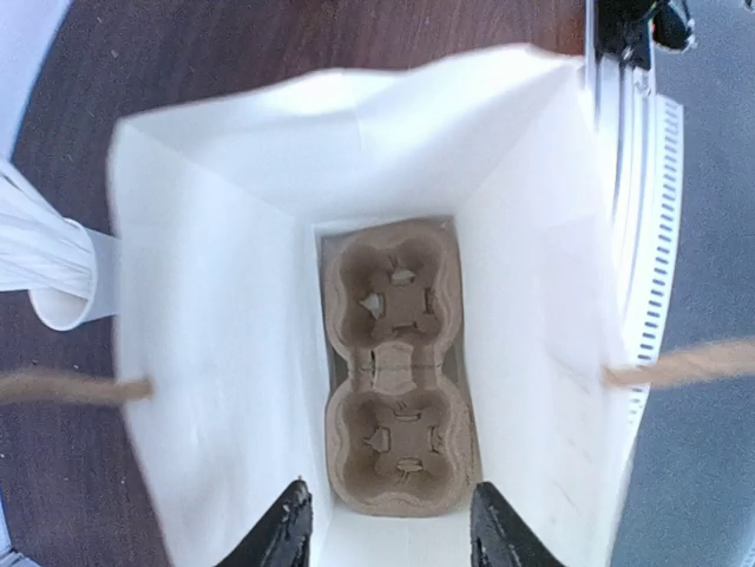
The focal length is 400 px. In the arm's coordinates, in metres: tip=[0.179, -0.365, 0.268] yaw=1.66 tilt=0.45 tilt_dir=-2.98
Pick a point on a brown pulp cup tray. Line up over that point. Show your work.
Brown pulp cup tray: at (399, 430)
Where the gripper would land: (400, 378)
Gap right in the picture ~ 0.000 m
Gap up in the picture ~ -0.048 m
Picture right, in the arm's axes = (cos(yaw), sin(yaw)) = (cos(1.66), sin(1.66)) = (-0.089, 0.996)
Picture up, in the arm's axes = (-sin(yaw), cos(yaw)) = (-0.996, -0.089)
Move = gap right * picture right + gap up * picture up = 0.000 * (-0.089, 0.996) + (-0.048) * (-0.996, -0.089) = (0.048, 0.004) m
New position = tip + move = (0.179, -0.365) + (0.048, 0.004) = (0.227, -0.361) m
Distance to move = sqrt(0.048**2 + 0.004**2) = 0.048 m
Lined up before moving (within 0.02 m)? 0.048 >= 0.02, so no
